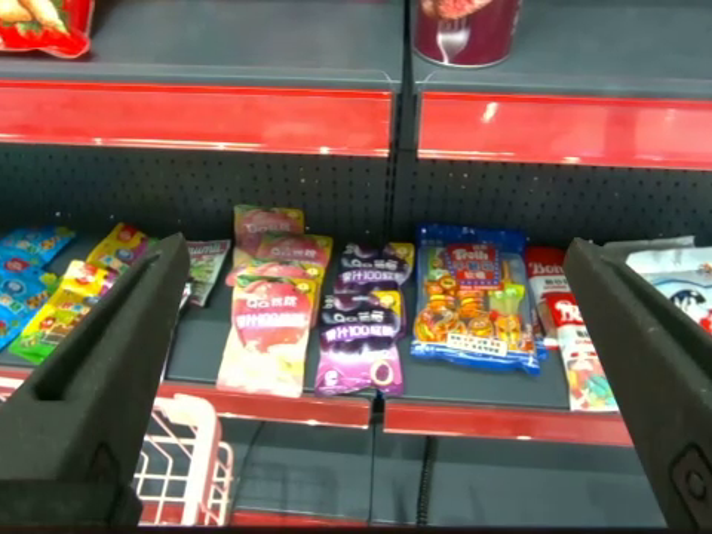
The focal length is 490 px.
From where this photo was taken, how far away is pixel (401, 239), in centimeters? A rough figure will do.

81 cm

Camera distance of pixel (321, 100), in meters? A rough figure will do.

0.34 m

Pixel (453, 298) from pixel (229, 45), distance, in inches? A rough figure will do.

17 in

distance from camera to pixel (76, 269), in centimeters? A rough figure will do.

75 cm

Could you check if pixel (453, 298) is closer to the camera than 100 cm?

yep

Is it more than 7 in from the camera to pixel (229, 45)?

yep

